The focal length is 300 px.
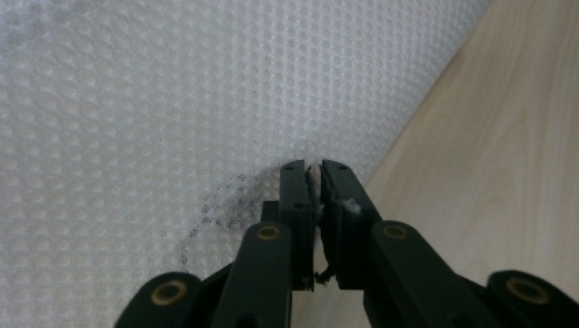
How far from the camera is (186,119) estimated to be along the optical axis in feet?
0.300

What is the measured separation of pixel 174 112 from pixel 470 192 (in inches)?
4.96

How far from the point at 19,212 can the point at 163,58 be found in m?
0.071

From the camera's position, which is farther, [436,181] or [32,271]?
[436,181]

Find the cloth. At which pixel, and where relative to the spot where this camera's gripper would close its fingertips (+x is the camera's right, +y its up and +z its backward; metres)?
(171, 103), offset (-0.048, 0.027, 0.018)

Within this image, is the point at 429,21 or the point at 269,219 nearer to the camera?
the point at 269,219

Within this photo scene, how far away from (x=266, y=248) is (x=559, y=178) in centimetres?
15.0

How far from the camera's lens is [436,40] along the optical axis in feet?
0.442

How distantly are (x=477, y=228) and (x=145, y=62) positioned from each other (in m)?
0.149

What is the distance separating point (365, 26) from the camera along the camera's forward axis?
0.116 m

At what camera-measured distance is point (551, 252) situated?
0.416ft

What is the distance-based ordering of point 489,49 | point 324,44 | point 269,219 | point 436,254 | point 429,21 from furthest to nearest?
point 489,49
point 429,21
point 324,44
point 269,219
point 436,254

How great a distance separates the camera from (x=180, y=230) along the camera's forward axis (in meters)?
0.101

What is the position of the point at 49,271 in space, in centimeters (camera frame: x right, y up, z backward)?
(-8.6, -3.8, -10.5)

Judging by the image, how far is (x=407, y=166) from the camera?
0.434 feet

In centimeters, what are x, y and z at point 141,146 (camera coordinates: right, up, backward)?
(-4.4, 0.5, -8.8)

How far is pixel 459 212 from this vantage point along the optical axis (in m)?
0.128

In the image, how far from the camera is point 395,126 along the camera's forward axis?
0.460ft
